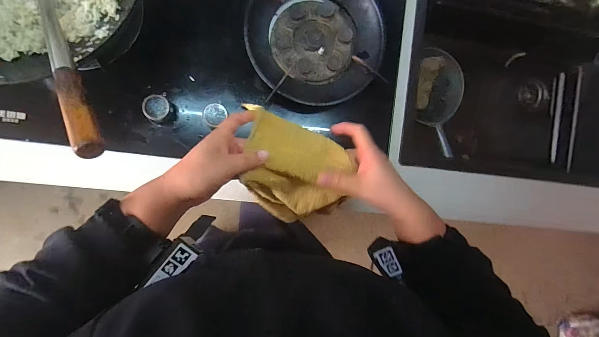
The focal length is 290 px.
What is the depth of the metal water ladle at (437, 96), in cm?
74.1
